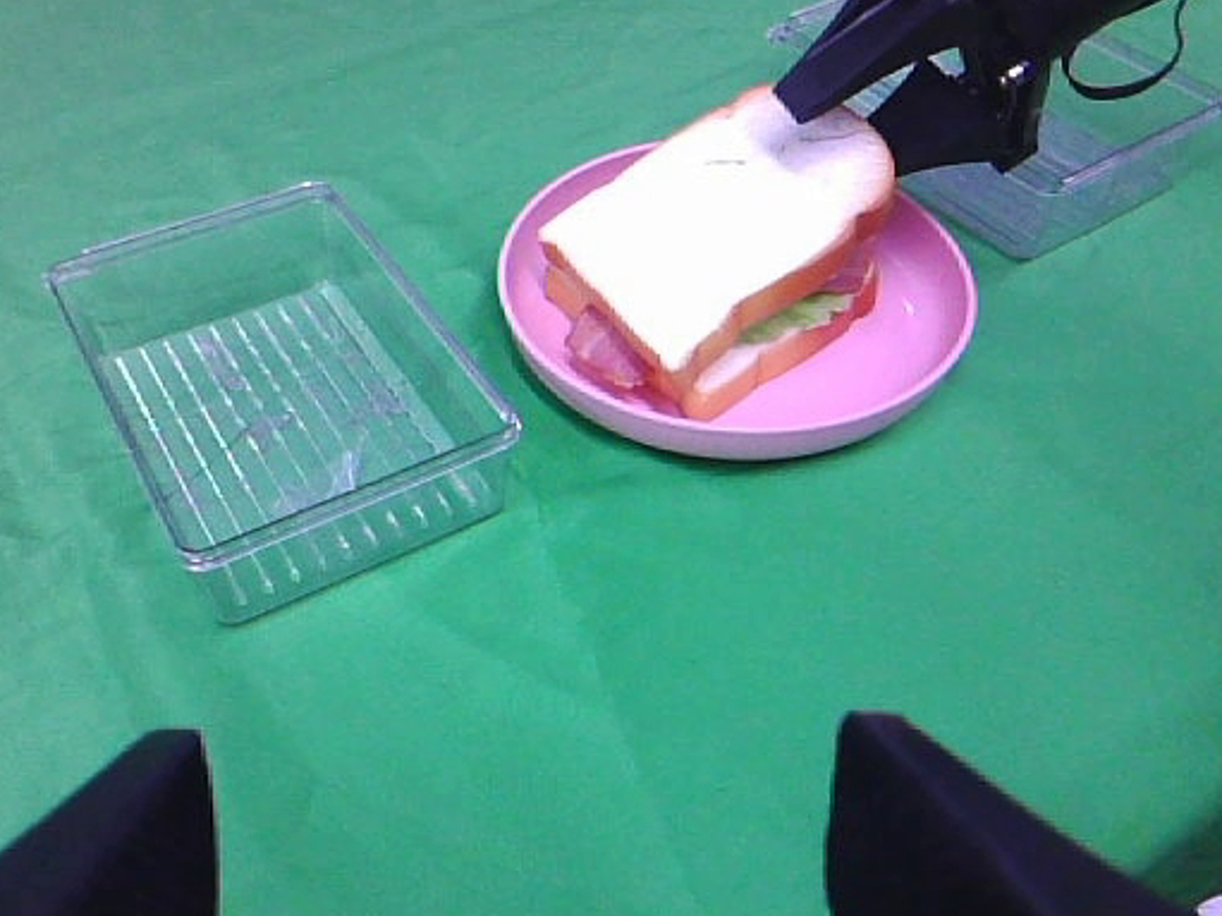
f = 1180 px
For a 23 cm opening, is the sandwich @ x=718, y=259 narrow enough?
yep
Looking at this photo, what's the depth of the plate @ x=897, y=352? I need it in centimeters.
approximately 52.8 cm
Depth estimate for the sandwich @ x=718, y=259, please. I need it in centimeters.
approximately 49.2 cm
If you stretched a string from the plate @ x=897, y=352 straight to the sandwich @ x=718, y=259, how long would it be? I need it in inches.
approximately 3.9 in
